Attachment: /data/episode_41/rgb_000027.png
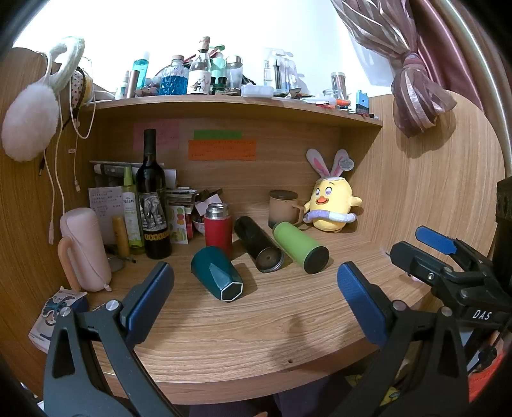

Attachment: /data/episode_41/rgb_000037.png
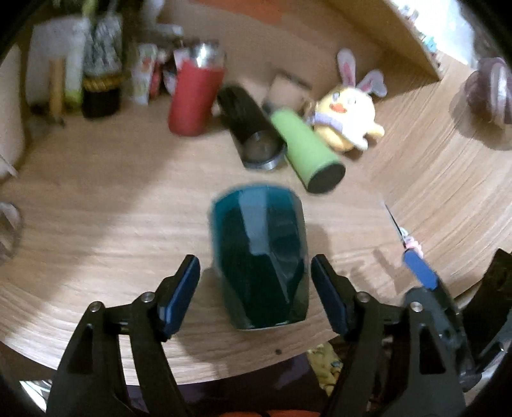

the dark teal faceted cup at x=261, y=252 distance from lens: 10cm
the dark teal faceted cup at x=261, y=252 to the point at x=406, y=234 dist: 42cm
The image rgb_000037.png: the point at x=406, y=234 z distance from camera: 35cm
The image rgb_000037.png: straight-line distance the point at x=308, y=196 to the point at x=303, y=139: 9cm
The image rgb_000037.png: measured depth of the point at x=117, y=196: 15cm
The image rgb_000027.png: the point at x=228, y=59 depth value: 41cm
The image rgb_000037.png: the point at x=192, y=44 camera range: 25cm
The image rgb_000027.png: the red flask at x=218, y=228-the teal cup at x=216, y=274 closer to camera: The teal cup
